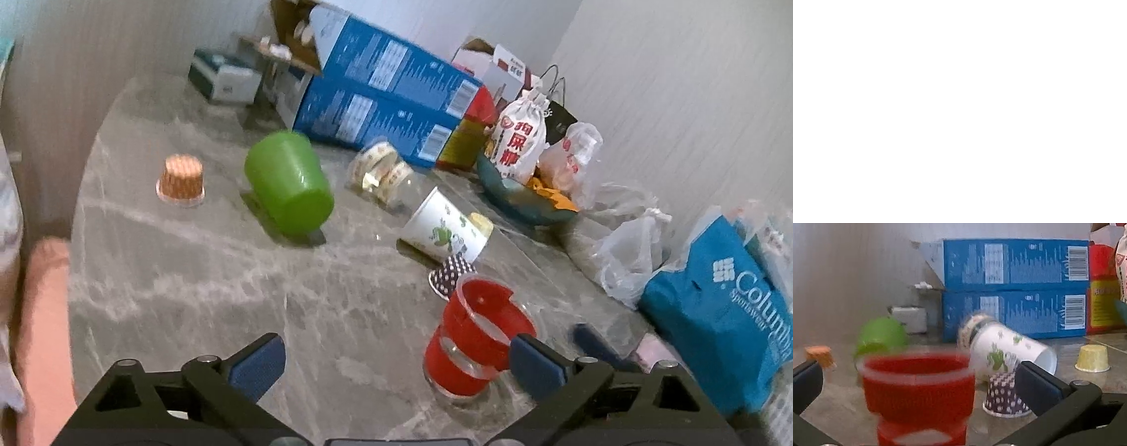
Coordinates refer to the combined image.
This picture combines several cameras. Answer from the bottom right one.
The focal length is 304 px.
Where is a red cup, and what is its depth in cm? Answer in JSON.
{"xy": [919, 393], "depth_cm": 14.5}
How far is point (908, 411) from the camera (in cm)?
14.7
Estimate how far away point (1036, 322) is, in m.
0.58
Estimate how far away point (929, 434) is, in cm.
15.1
